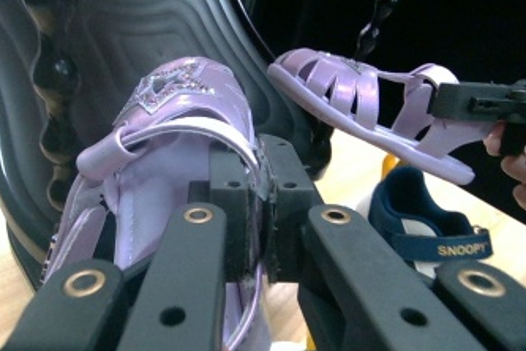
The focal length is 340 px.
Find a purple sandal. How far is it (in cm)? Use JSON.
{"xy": [327, 81], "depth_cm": 22.9}
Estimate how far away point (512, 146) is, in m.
0.249
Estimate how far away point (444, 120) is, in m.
0.234
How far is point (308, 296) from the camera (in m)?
0.079
